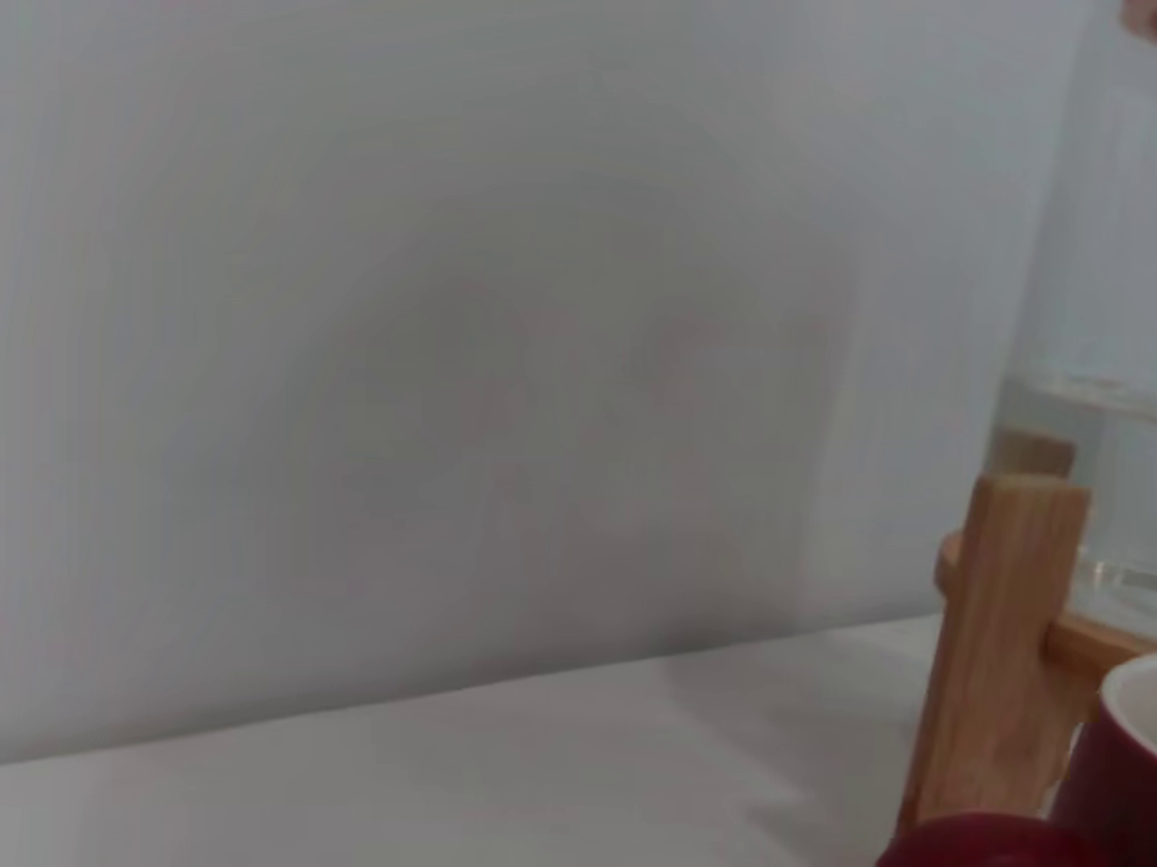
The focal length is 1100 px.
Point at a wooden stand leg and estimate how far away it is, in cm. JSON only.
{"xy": [1002, 712], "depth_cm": 32.3}
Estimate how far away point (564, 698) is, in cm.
45.1
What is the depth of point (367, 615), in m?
0.42
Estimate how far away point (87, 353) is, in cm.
34.2
